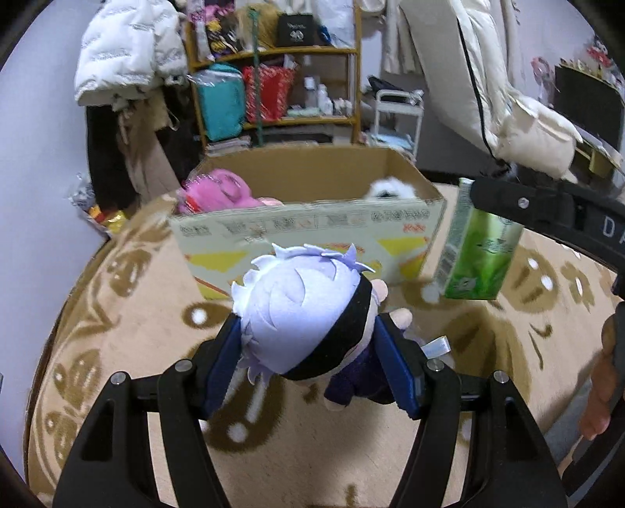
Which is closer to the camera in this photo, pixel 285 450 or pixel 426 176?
pixel 285 450

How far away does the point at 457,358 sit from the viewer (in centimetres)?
19.6

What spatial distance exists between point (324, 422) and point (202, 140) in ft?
3.56

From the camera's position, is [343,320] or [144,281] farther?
[144,281]

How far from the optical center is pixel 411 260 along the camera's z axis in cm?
23.9

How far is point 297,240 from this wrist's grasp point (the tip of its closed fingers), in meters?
0.09

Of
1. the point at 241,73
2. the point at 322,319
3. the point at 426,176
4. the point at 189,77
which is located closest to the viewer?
the point at 322,319

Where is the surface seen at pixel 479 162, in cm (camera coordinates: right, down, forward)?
(115.6, -63.3, 125.2)

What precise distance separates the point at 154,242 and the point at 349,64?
1171mm

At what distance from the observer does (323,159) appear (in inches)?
11.71

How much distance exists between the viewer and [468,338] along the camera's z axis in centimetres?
21.0

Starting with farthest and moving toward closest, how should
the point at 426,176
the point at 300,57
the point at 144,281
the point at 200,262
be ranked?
the point at 426,176 → the point at 300,57 → the point at 144,281 → the point at 200,262

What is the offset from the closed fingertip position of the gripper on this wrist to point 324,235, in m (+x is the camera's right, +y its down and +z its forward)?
(0.013, -0.051, 0.070)

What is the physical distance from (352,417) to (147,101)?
3.905 ft

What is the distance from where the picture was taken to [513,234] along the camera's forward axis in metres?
0.11

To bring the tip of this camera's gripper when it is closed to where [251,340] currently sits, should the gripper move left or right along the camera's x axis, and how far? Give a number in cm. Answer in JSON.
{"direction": "left", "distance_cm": 2.6}

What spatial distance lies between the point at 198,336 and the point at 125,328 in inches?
4.31

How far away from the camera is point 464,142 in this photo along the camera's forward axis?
1175 mm

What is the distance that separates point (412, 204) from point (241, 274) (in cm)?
16.7

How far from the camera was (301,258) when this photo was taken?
4.36 inches

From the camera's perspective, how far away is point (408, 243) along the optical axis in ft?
0.72

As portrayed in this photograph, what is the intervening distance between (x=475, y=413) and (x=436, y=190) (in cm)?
20.1

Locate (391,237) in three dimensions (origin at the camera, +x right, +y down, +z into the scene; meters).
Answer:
(0.075, -0.016, 0.212)

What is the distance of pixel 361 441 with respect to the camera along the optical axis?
0.15 m

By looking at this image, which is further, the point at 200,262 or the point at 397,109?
the point at 397,109

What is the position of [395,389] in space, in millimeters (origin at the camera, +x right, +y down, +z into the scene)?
(31, 49, 74)

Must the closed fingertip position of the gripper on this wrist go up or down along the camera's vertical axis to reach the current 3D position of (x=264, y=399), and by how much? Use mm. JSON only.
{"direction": "down", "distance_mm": 91}
